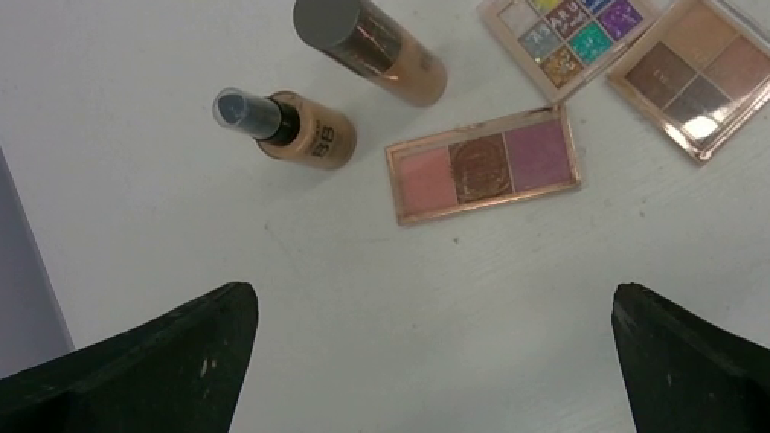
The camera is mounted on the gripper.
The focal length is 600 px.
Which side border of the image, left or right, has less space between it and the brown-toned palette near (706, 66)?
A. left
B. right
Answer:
B
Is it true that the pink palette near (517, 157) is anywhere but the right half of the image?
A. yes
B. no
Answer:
B
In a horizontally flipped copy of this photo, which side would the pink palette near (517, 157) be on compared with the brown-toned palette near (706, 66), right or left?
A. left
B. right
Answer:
B
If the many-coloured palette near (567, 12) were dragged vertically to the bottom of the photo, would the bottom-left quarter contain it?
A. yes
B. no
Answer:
B
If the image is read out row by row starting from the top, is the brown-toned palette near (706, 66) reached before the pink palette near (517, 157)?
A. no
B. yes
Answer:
B
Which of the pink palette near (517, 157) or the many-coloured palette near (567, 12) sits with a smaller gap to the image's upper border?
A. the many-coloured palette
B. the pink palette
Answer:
A
